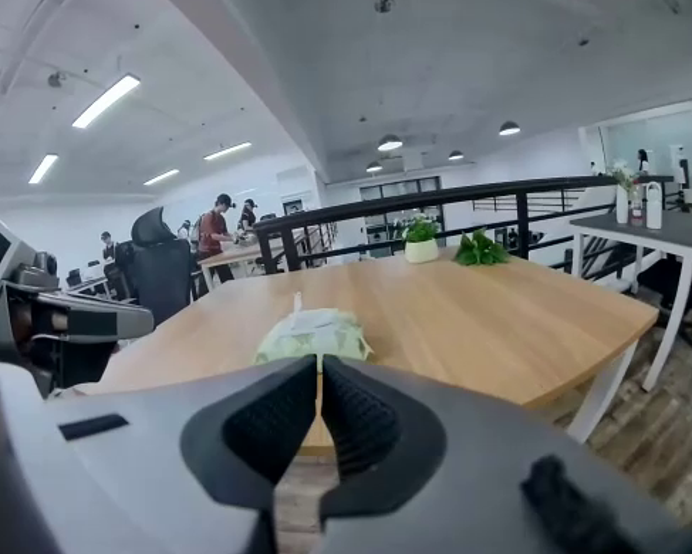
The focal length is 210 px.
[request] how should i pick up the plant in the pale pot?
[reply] grip it gently by the pot rather than the leaves, and keep it upright.
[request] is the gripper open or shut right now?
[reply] the two black fingertips are slightly apart, so it's open just a little.
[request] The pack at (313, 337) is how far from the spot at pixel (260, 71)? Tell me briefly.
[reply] roughly 6.3 feet
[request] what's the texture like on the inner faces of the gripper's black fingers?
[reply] they're covered in a fine bumpy, grid-like texture.
